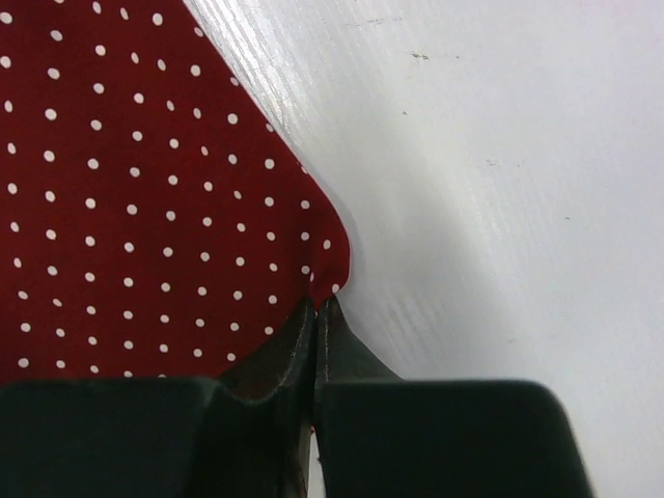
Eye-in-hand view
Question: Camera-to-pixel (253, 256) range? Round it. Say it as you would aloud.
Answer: fifteen centimetres

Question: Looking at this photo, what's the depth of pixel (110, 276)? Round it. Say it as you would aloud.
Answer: fourteen centimetres

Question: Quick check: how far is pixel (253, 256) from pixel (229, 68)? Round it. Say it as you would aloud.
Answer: six centimetres

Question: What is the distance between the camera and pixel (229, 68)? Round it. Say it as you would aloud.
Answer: thirteen centimetres

